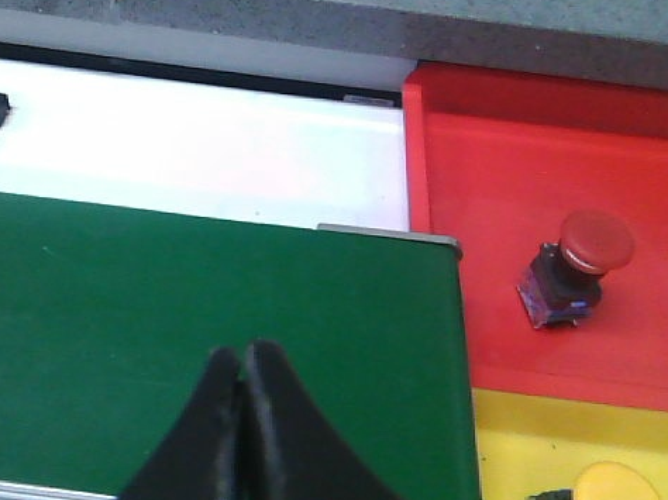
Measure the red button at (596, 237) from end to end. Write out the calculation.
Real size ≈ 3.5 cm
Endpoints: (596, 211), (596, 273)
Size in pixels = 273 - 211 = 62 px
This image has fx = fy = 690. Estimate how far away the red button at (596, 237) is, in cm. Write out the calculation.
Distance from the camera = focal length * real size / size in pixels = 690 * 3.5 / 62 = 39.0 cm
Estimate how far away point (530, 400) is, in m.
0.369
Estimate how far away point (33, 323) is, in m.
0.334
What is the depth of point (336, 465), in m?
0.076
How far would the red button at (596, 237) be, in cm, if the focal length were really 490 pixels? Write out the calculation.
Distance from the camera = focal length * real size / size in pixels = 490 * 3.5 / 62 = 27.7 cm
